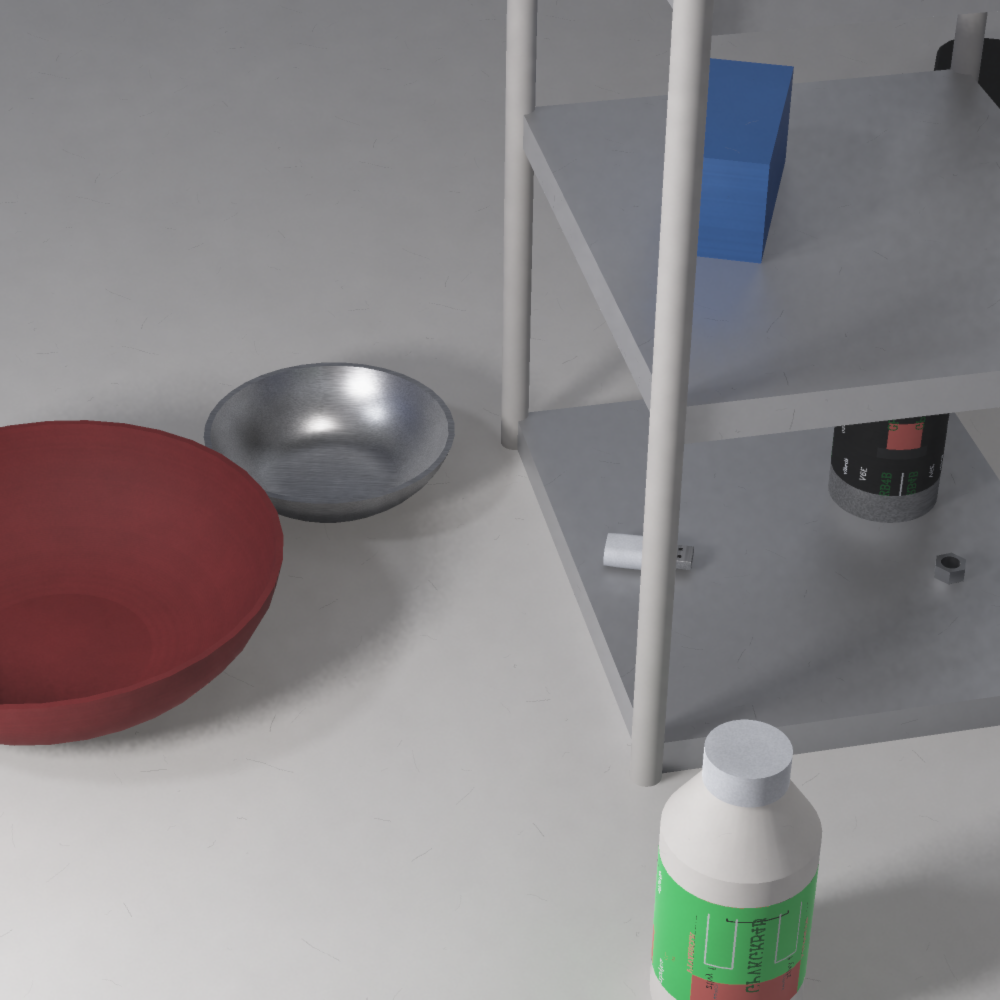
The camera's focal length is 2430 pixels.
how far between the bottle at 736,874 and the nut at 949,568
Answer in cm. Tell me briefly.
Roughly 28.3cm in a straight line.
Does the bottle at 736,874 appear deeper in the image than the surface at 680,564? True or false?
false
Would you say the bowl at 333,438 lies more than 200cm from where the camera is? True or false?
false
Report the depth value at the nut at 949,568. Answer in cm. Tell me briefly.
106.0cm, roughly.
